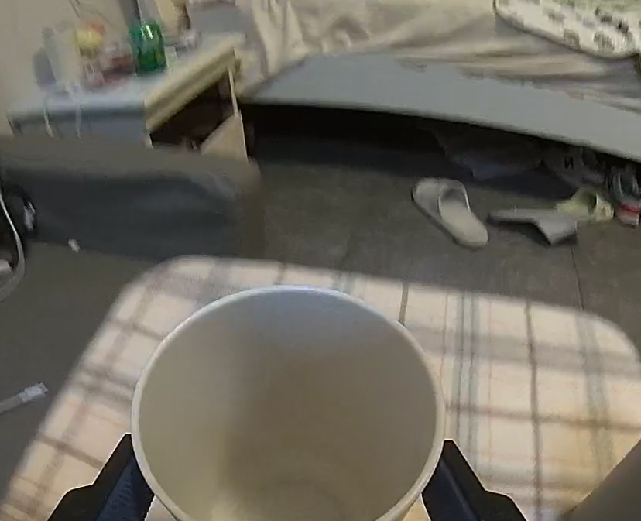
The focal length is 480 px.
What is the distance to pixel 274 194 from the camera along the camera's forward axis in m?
1.386

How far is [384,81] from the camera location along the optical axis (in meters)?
1.213

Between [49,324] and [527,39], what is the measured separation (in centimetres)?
120.7

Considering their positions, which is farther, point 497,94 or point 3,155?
point 497,94

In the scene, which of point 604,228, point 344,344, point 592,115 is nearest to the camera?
point 344,344

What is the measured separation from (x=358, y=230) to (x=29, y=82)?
0.915 metres

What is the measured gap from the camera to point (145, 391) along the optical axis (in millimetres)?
104

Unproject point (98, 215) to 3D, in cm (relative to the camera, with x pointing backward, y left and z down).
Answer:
(-68.9, 34.3, -7.7)

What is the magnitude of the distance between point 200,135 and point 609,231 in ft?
3.909

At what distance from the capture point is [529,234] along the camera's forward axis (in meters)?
1.234

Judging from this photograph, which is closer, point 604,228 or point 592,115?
point 592,115

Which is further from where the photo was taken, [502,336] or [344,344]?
[502,336]

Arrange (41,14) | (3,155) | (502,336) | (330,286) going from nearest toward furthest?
(502,336) < (330,286) < (3,155) < (41,14)

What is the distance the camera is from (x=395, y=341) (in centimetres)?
12.0

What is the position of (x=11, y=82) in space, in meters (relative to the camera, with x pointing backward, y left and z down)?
(-0.868, 0.686, -0.431)

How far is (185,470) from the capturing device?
0.120 metres

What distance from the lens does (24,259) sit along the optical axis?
27.59 inches

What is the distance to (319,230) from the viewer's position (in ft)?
4.106

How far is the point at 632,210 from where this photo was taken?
1.268 metres

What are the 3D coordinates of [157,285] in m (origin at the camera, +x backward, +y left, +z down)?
(-0.354, 0.125, 0.017)

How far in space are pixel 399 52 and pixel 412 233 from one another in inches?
19.08

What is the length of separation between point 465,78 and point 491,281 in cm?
52.7

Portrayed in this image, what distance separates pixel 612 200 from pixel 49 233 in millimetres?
1518
